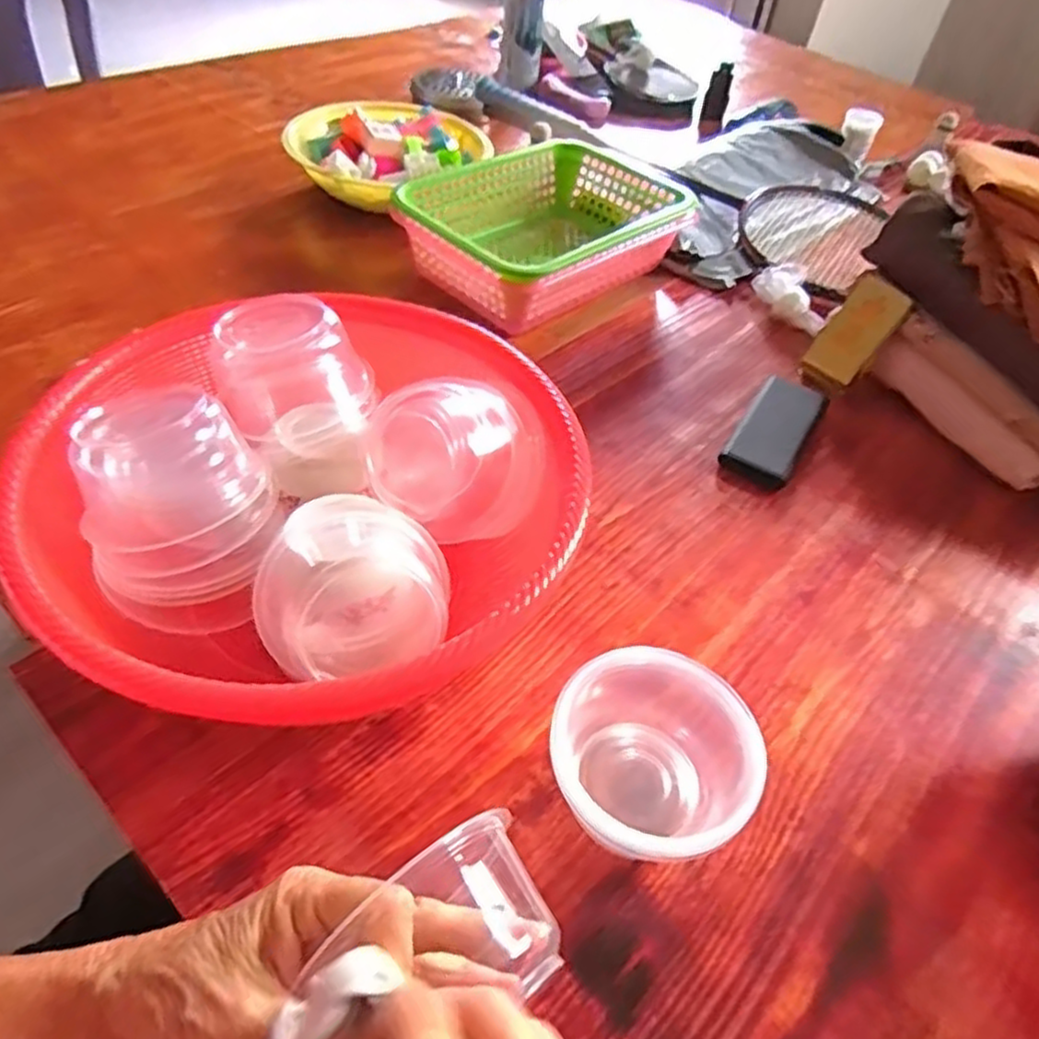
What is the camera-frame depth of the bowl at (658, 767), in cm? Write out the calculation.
Edges: (549, 754), (767, 754)
Physical size across the view: about 12.8 cm
Size in pixels = 767 - 549 = 218 px
Focal length: about 740 px
Distance = focal length * physical size / size in pixels = 740 * 12.8 / 218 = 43.4 cm
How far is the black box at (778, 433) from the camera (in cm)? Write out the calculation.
Edges: (799, 383), (748, 481)
Physical size across the view: about 10.4 cm
Size in pixels = sqrt((799 - 748)^2 + (481 - 383)^2) = 110 px
Distance = focal length * physical size / size in pixels = 740 * 10.4 / 110 = 70.0 cm
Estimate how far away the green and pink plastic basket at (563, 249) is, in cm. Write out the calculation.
Edges: (428, 280), (657, 170)
Physical size across the view: about 28.8 cm
Size in pixels = sqrt((657 - 428)^2 + (280 - 170)^2) = 254 px
Distance = focal length * physical size / size in pixels = 740 * 28.8 / 254 = 83.9 cm
